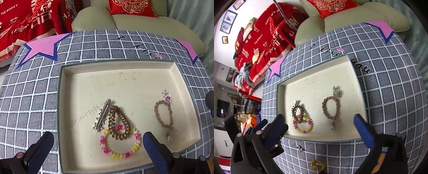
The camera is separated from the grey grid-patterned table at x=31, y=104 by 0.20 meters.
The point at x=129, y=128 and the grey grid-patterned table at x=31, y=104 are 0.22 meters apart.
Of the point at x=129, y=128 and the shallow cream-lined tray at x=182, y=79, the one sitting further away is the shallow cream-lined tray at x=182, y=79.
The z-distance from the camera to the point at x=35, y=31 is 0.59 meters.
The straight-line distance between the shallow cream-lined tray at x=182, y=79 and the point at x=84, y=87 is 0.24 meters.
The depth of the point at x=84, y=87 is 0.23 meters.
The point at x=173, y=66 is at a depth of 0.26 meters.
